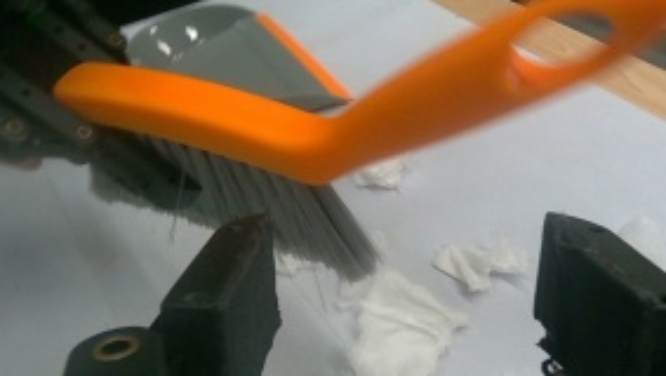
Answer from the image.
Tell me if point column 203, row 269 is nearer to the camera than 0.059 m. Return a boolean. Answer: false
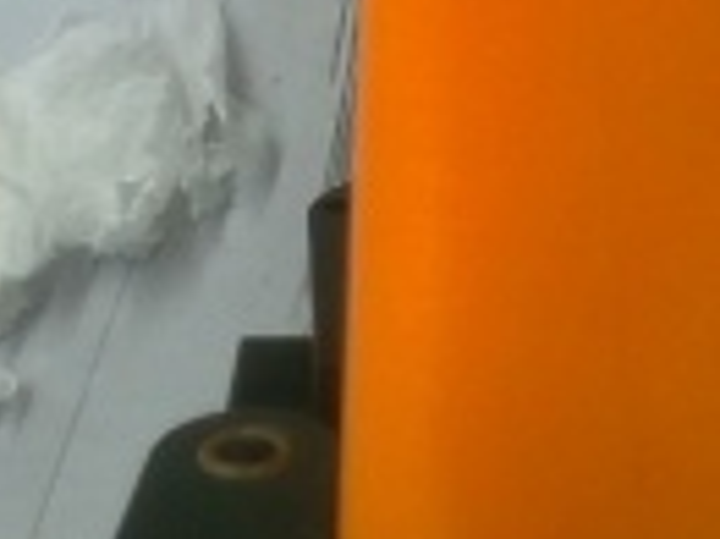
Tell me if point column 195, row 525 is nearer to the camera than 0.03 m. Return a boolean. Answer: false
